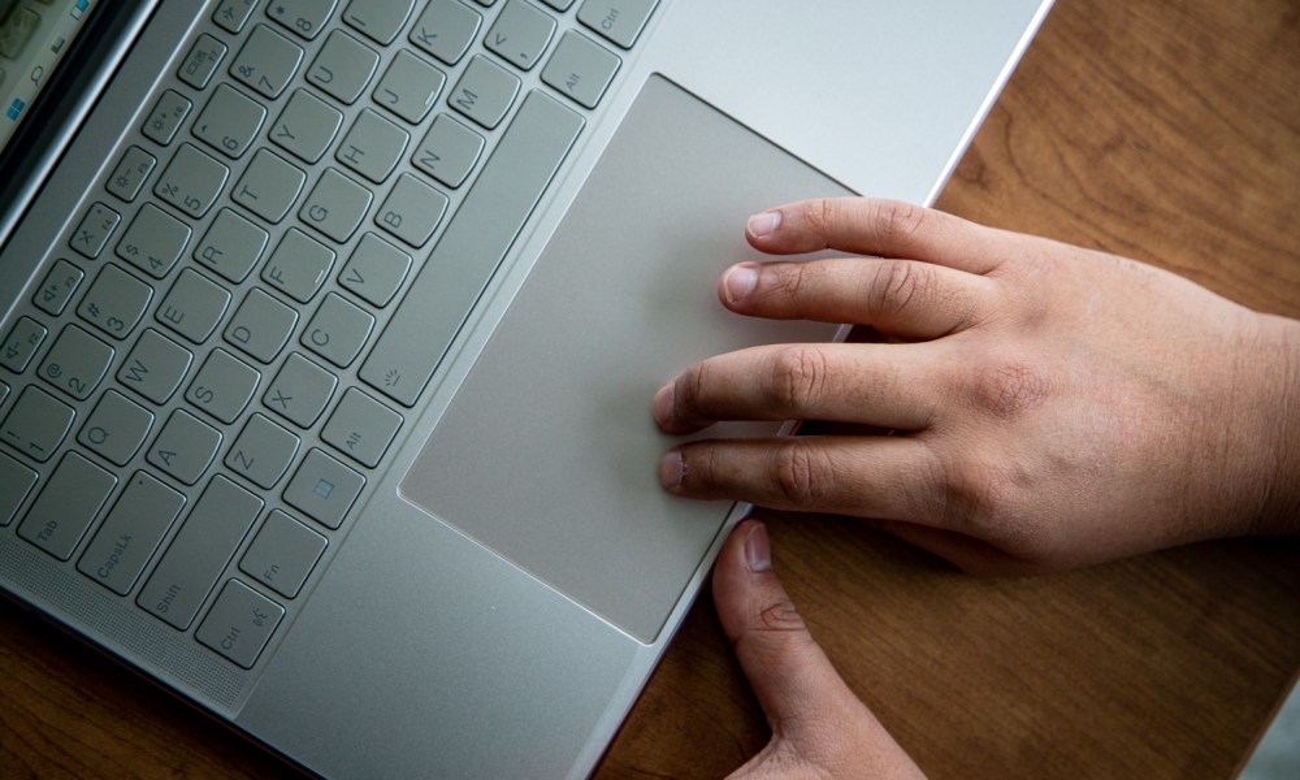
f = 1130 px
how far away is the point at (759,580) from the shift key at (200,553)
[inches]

About 6.0 in

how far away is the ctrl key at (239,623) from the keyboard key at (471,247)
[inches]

About 4.6 in

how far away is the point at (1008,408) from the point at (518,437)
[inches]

About 5.3 in

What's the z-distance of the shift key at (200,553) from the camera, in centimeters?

About 30.0 cm

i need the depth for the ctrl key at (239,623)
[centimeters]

About 30.0 cm

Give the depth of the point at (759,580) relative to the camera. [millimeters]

About 323 mm

